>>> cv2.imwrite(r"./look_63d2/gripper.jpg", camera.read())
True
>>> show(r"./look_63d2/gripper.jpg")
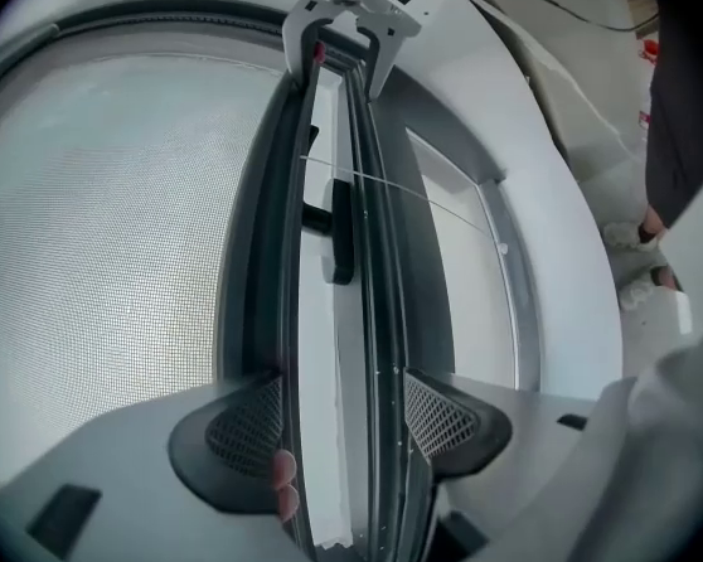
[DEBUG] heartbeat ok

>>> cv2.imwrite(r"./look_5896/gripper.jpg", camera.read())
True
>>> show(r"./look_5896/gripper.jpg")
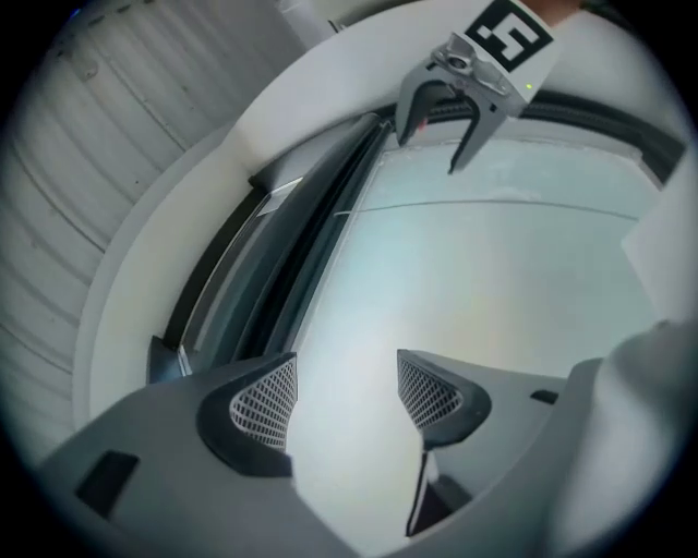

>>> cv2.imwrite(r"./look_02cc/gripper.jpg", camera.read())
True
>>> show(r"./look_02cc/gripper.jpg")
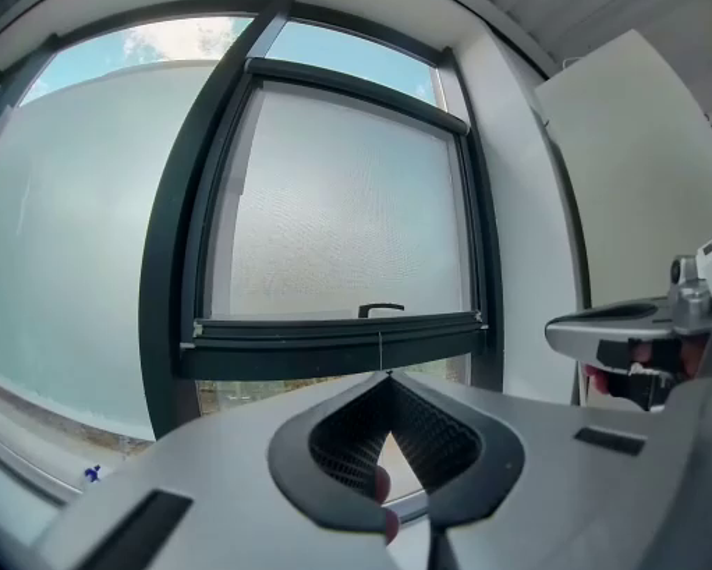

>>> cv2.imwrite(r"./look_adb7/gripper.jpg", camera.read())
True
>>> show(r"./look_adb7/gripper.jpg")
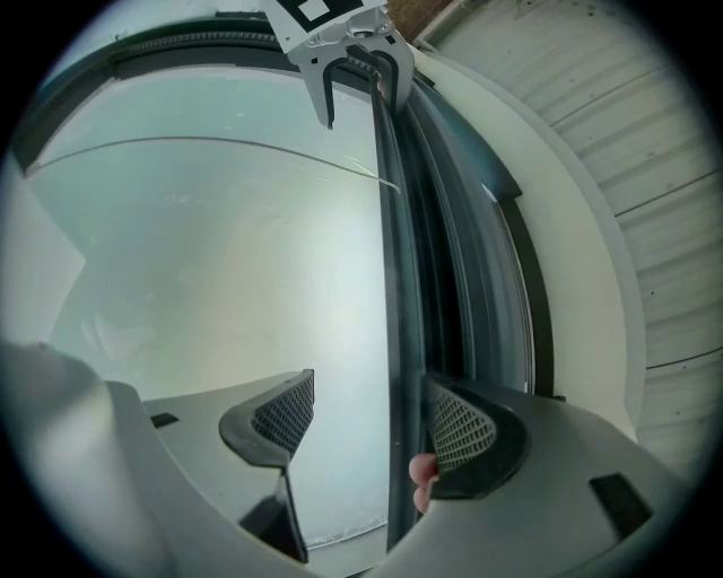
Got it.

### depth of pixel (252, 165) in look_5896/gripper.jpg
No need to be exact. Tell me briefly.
I'd say 27 inches.

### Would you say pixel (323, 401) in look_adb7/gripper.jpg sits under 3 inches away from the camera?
No

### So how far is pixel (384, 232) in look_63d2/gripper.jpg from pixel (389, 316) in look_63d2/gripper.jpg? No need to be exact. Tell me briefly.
The distance is about 3 inches.

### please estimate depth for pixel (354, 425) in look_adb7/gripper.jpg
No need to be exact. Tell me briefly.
Close to 5 inches.

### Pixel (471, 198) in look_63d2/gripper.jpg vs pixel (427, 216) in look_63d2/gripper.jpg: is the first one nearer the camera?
No

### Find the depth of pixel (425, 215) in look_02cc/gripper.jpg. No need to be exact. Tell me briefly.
26 inches.

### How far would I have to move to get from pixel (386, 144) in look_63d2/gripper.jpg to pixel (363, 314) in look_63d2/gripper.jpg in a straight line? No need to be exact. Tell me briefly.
They're about 8 inches apart.

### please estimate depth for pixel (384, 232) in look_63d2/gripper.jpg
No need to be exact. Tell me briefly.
Approximately 7 inches.

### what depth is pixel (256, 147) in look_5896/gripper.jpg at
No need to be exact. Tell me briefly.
Pixel (256, 147) in look_5896/gripper.jpg sits about 23 inches away.

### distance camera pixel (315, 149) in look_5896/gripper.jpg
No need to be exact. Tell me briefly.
Close to 20 inches.

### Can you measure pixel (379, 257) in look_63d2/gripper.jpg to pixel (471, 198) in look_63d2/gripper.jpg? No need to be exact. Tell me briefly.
Estimated: 29 inches.

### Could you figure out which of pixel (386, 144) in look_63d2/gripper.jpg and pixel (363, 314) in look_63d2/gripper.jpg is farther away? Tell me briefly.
The farther one is pixel (386, 144) in look_63d2/gripper.jpg.

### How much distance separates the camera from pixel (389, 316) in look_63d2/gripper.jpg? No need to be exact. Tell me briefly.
The camera is 6 inches from pixel (389, 316) in look_63d2/gripper.jpg.

